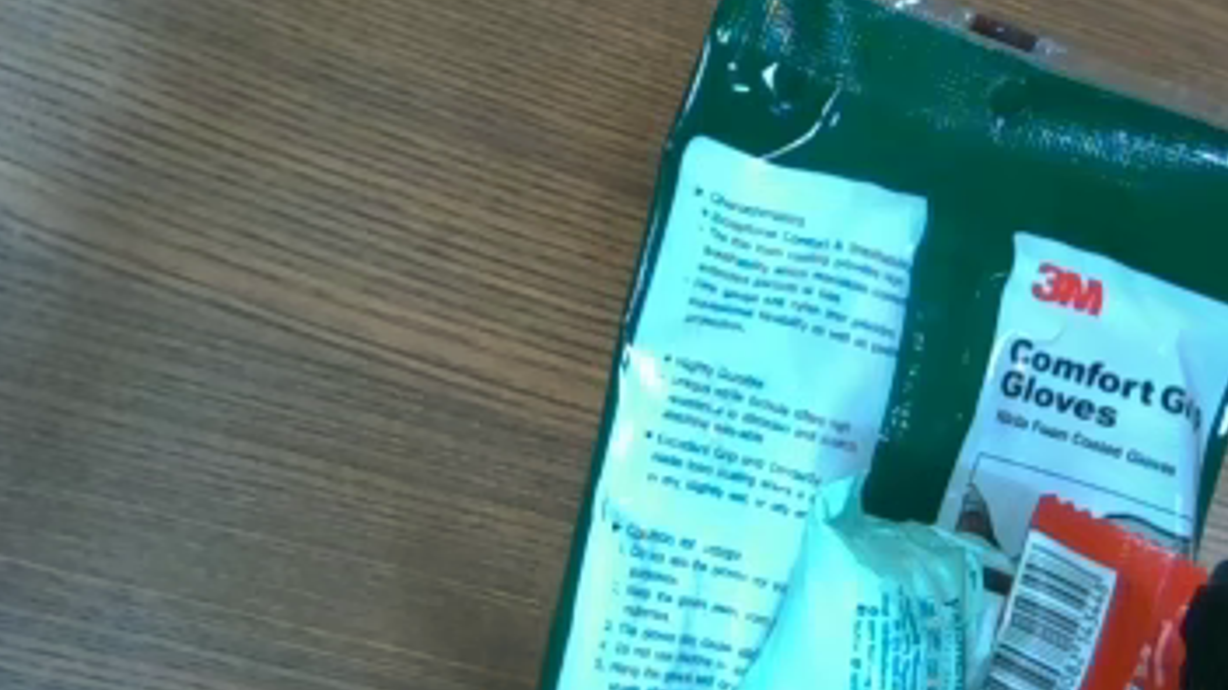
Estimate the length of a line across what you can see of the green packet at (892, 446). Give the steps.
Actual span ≈ 12.8 cm
Opposite edges: (613, 382), (1202, 519)
Span in pixels = √((1202 − 613)² + (519 − 382)²) = 605 px
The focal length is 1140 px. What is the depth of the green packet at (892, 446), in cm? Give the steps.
Depth = focal length × actual span ÷ span in pixels = 1140 × 12.8 ÷ 605 = 24.1 cm
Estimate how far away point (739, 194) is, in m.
0.23
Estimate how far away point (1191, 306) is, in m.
0.24
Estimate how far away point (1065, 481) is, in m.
0.23
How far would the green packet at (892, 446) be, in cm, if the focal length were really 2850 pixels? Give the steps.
Depth = focal length × actual span ÷ span in pixels = 2850 × 12.8 ÷ 605 = 60.3 cm
